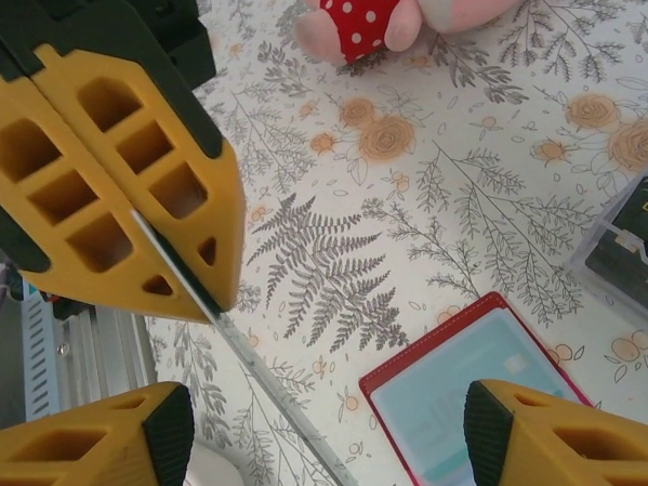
distance camera the pink plush near column 412, row 15
Answer in millimetres. Roughly is fine. Answer: 320 mm.
Is it the case that the credit cards near column 472, row 405 is closer to the camera than pixel column 306, row 227? Answer: Yes.
depth of pixel column 342, row 183
Answer in millimetres. Roughly is fine. Answer: 342 mm.
What is the distance between the pink plush near column 412, row 15 and pixel column 174, row 150, measured point to point? Answer in millimetres. Roughly is fine. Answer: 289 mm.
Estimate, in the real 3D scene, the distance from the credit cards near column 472, row 405 to pixel column 551, row 268. Answer in millimetres. Roughly is fine. Answer: 198 mm.
How much distance separates the camera from pixel column 551, row 268? Answer in millimetres. Roughly is fine. Answer: 256 mm.
In this image, which is closer: pixel column 202, row 46 or pixel column 141, row 370? Answer: Pixel column 202, row 46.
Say whether pixel column 164, row 371 is located less than 800 mm from the camera that shot this. Answer: Yes.
